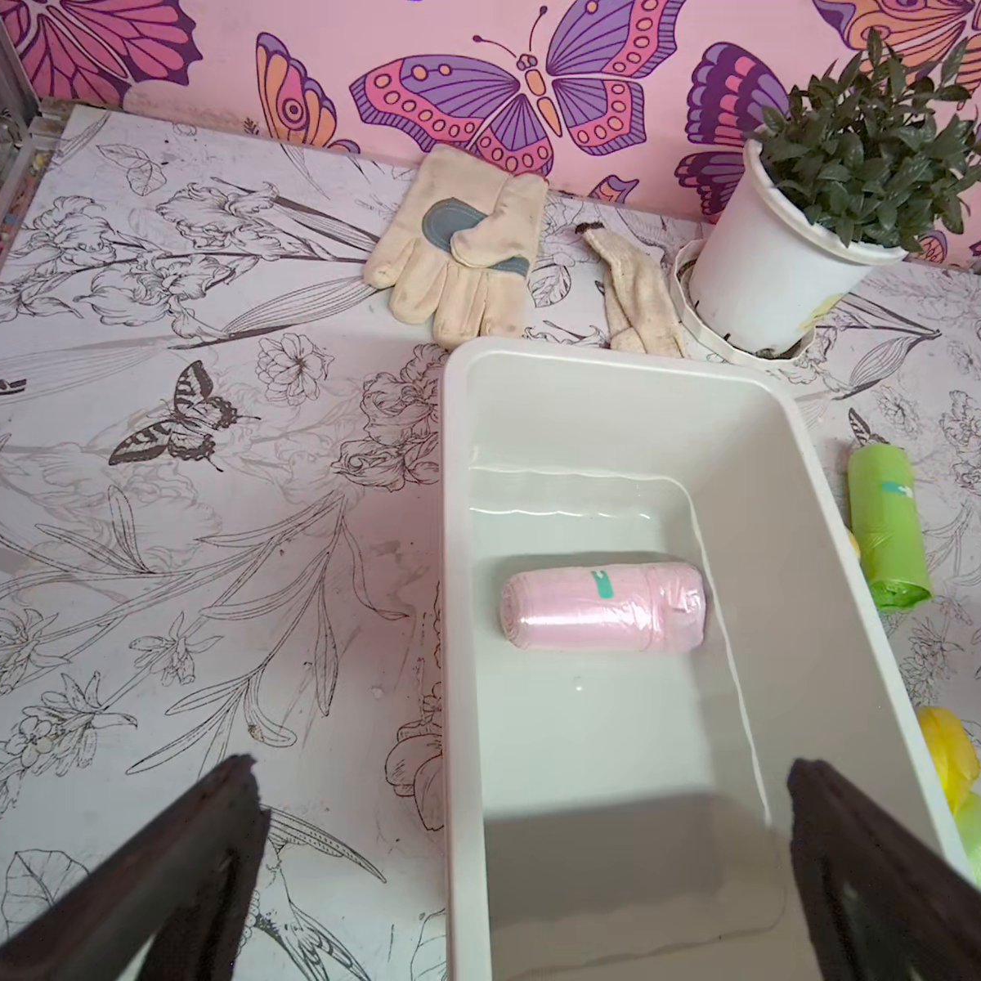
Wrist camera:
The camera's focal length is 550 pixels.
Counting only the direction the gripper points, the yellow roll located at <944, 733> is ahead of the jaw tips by 0.193 meters.
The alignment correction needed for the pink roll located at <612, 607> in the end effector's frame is 0.053 meters to the right and 0.137 meters down.
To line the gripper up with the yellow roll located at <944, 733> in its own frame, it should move 0.277 meters to the right and 0.218 meters down.
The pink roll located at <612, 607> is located 0.260 meters from the end effector's fingertips.
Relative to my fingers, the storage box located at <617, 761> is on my right.
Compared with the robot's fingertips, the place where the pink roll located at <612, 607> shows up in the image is higher.
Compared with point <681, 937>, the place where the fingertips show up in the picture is higher.
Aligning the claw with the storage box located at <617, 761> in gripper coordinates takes 0.056 meters to the right and 0.217 meters down.
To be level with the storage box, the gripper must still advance 0.173 meters.
